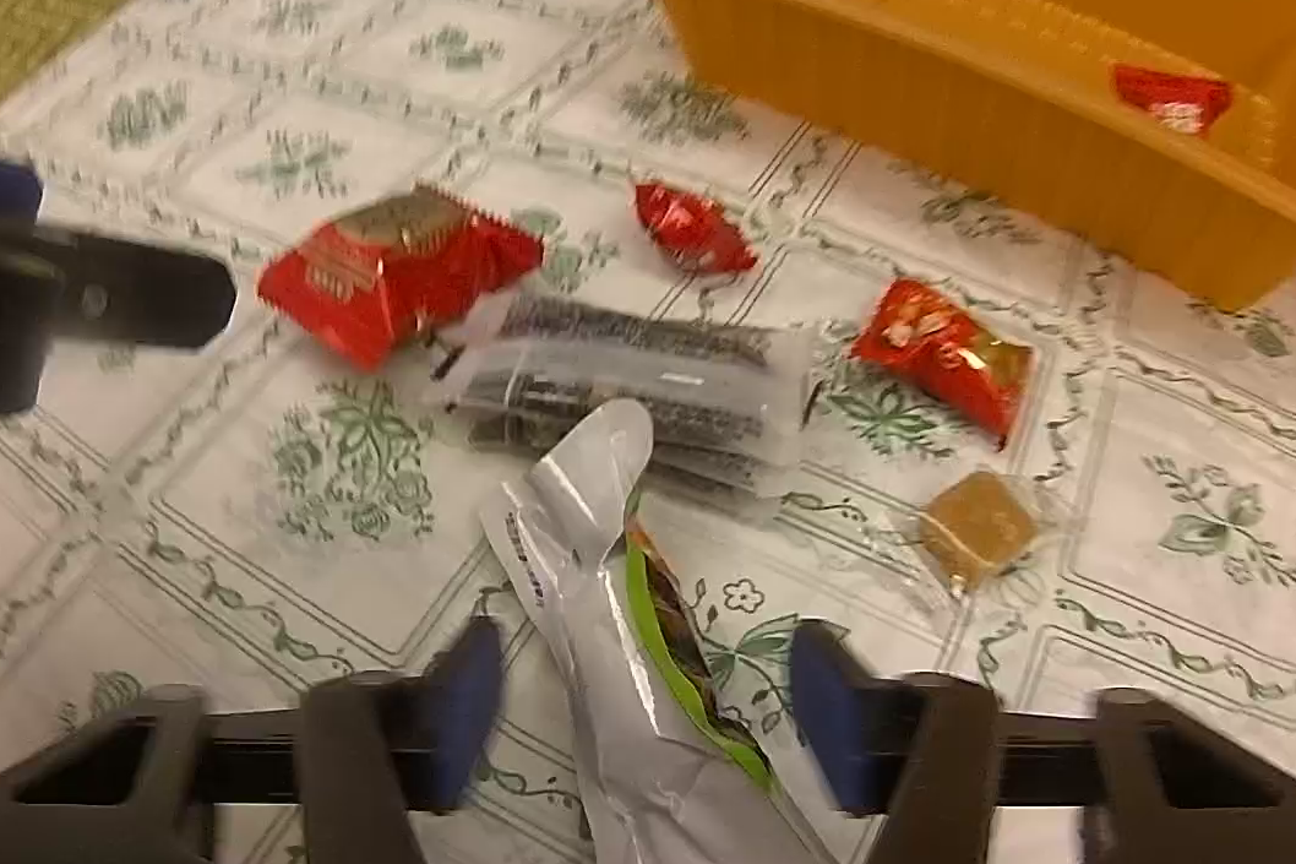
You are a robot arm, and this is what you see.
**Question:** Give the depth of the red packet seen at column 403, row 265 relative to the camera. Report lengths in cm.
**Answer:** 21.7 centimeters

